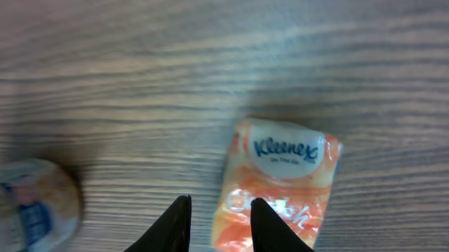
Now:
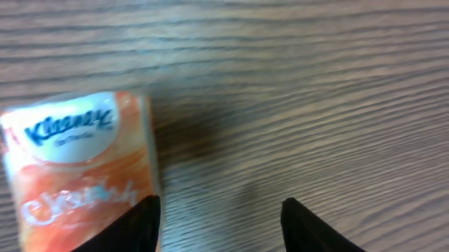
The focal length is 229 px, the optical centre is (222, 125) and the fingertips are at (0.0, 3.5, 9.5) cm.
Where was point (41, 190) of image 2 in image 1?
[244, 187]
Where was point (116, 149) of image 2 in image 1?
[310, 179]
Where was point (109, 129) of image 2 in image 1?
[311, 163]
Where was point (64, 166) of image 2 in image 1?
[268, 177]
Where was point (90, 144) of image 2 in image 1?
[293, 169]
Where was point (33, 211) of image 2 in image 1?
[233, 199]
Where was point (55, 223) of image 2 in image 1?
[240, 213]
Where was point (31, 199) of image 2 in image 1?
[238, 192]
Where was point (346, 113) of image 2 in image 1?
out of view
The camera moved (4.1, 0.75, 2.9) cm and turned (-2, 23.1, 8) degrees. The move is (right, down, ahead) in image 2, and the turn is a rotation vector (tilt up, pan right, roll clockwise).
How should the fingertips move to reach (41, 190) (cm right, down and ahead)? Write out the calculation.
Match in image 1: (244, 187)
Lens distortion: small
With the camera's turn undone = (244, 187) rotated by (2, -23.1, -8) degrees = (158, 183)
Disparity in x = 158 - 41 = 117 px
Pixels from centre = 158 - 222 = -64 px
Depth = (focal length * move right - pixels from centre * move ahead) / disparity = (229 * 4.1 - (-64) * 2.9) / 117 = (938.9 - (-185.6)) / 117 = 1124.5 / 117 = 9.6 cm
Right of the camera ≈ -7.7 cm
Down from the camera ≈ 2.8 cm
Offset = (right, down, depth) - fingertips = (-7.7, 2.8, 9.6) - (0.0, 3.5, 9.5) = (-7.7, -0.7, 0.1) cm
Between the fingers? no
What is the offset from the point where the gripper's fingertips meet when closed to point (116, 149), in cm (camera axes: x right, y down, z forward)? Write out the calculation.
Match in image 1: (310, 179)
Lens distortion: small
With the camera's turn undone = (310, 179) rotated by (2, -23.1, -8) degrees = (219, 161)
Disparity in x = 219 - 116 = 103 px
Pixels from centre = 219 - 222 = -3 px
Depth = (focal length * move right - pixels from centre * move ahead) / disparity = (229 * 4.1 - (-3) * 2.9) / 103 = (938.9 - (-8.7)) / 103 = 947.6 / 103 = 9.2 cm
Right of the camera = (x - centre x) * depth / focal length = (116 - 222) * 9.2 / 229 = -4.3 cm
Down from the camera = (y - centre y) * depth / focal length = (149 - 125) * 9.2 / 229 = 1.0 cm
Offset = (right, down, depth) - fingertips = (-4.3, 1.0, 9.2) - (0.0, 3.5, 9.5) = (-4.3, -2.5, -0.3) cm
Between the fingers? no
